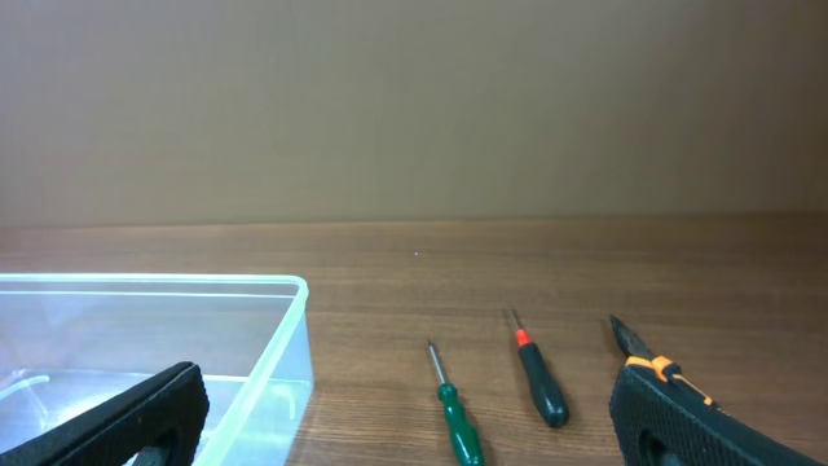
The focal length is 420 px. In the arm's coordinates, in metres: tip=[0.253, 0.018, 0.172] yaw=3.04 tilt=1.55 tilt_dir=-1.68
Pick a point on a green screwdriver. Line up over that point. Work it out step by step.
Green screwdriver: pixel (461, 429)
Going straight down, the gripper lands: below the image
Offset right in the image ≈ 0.023 m
Offset up in the image ≈ 0.127 m
Image right, in the arm's axes = (cos(yaw), sin(yaw)) = (cos(3.04), sin(3.04)) = (-0.995, 0.101)
Image up, in the arm's axes = (-sin(yaw), cos(yaw)) = (-0.101, -0.995)
Move = offset right × image right + offset up × image up = 0.023 × (-0.995, 0.101) + 0.127 × (-0.101, -0.995) = (-0.036, -0.124) m
Target = tip + move = (0.253, 0.018) + (-0.036, -0.124) = (0.217, -0.106) m
Distance to move = √((-0.036)² + (-0.124)²) = 0.129 m
Lined up before moving (within 0.02 m)? 0.129 ≥ 0.02, so no
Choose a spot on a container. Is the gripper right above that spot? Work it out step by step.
Container: pixel (98, 329)
Going straight down, the gripper lands: below the image
Offset right in the image ≈ -0.273 m
Offset up in the image ≈ 0.209 m
Image right, in the arm's axes = (cos(yaw), sin(yaw)) = (cos(3.04), sin(3.04)) = (-0.995, 0.101)
Image up, in the arm's axes = (-sin(yaw), cos(yaw)) = (-0.101, -0.995)
Move = offset right × image right + offset up × image up = -0.273 × (-0.995, 0.101) + 0.209 × (-0.101, -0.995) = (0.251, -0.236) m
Target = tip + move = (0.253, 0.018) + (0.251, -0.236) = (0.504, -0.218) m
Distance to move = √(0.251² + (-0.236)²) = 0.345 m
Lined up (within 0.02 m)? 0.345 ≥ 0.02, so no
